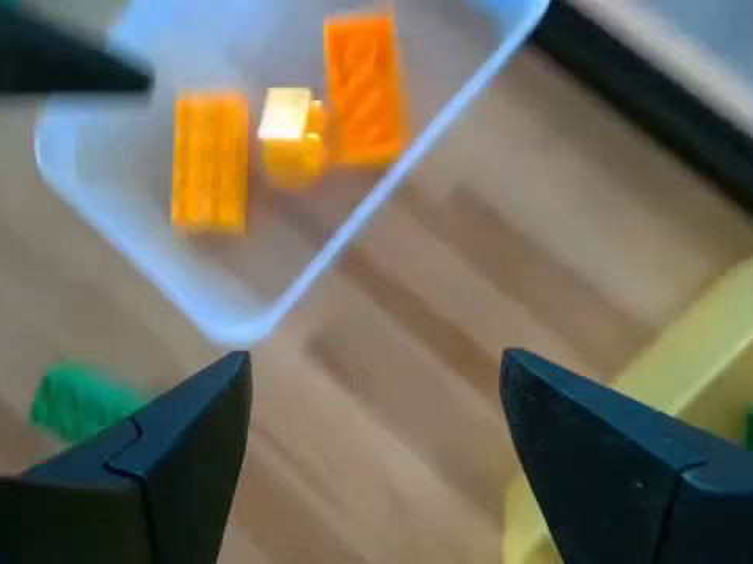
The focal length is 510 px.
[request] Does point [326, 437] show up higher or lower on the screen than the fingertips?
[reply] lower
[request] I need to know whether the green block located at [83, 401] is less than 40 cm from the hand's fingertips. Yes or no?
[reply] yes
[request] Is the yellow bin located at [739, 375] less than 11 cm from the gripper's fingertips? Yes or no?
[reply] no
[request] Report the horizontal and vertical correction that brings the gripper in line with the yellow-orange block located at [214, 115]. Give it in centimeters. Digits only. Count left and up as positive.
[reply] [6.7, 4.6]
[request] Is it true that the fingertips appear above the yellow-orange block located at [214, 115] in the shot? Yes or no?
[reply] no
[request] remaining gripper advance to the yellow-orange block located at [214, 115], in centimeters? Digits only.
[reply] 15.7
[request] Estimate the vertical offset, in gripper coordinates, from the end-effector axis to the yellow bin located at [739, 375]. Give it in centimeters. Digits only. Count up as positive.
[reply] -6.3
